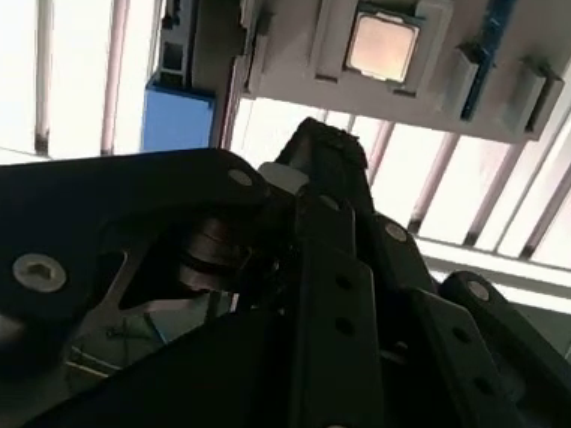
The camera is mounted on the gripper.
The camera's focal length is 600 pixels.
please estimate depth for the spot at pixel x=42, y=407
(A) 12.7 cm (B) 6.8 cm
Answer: (B)
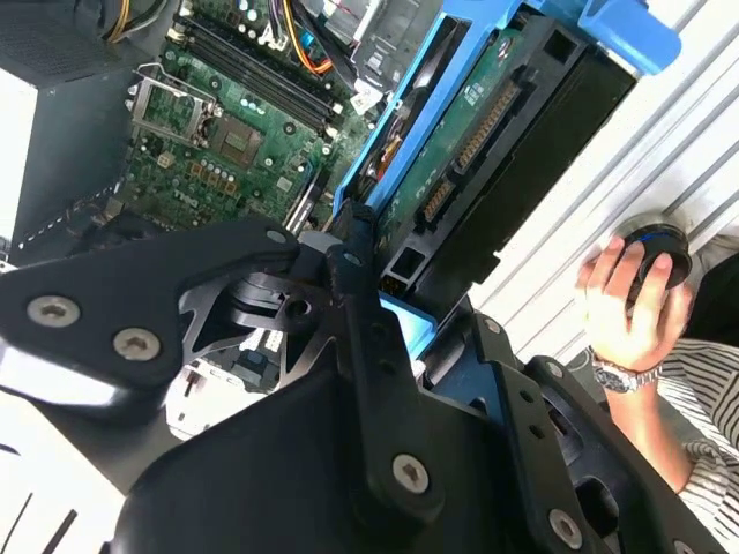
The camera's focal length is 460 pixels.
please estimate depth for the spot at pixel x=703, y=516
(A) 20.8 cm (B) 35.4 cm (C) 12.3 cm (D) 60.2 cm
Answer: (D)
